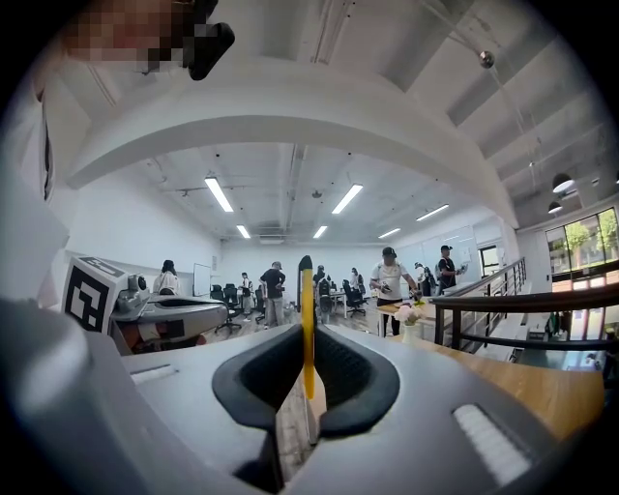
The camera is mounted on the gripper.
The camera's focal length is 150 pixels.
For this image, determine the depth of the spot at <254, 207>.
4.01 m
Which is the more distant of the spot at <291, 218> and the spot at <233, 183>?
the spot at <291, 218>
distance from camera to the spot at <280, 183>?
3.11 m
